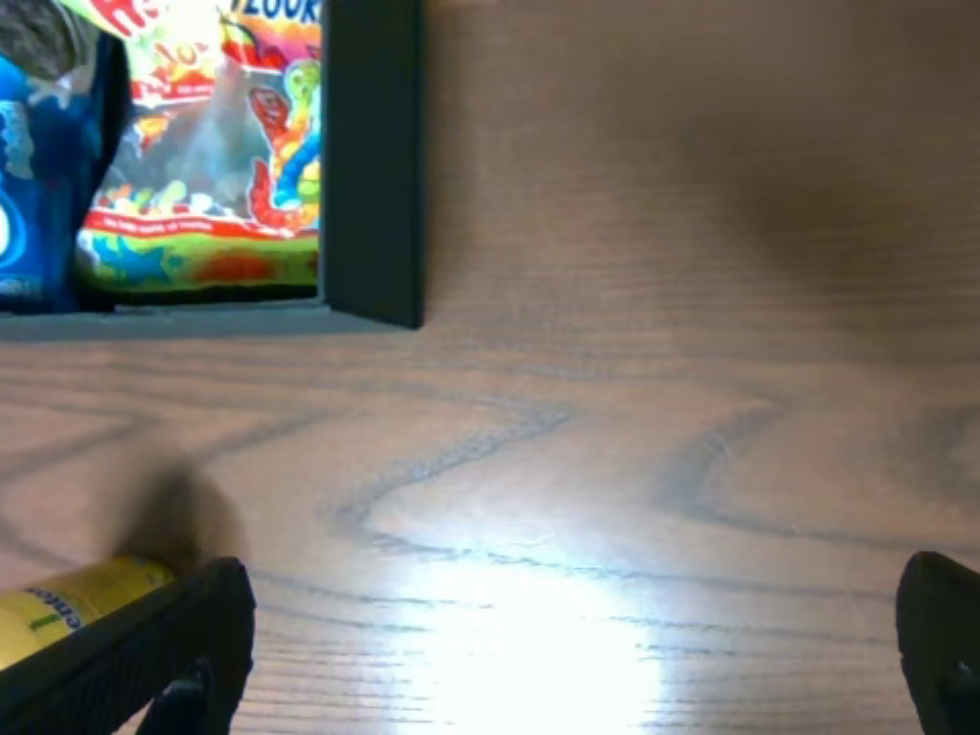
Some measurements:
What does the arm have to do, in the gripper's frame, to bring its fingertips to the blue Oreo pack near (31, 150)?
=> 8.5 in to the left, 1.6 in up and 8.0 in forward, relative to the hand.
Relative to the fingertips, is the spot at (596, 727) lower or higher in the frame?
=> In the frame, the spot at (596, 727) appears lower than the fingertips.
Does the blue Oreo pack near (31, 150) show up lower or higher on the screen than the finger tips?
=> The blue Oreo pack near (31, 150) is higher in the picture.
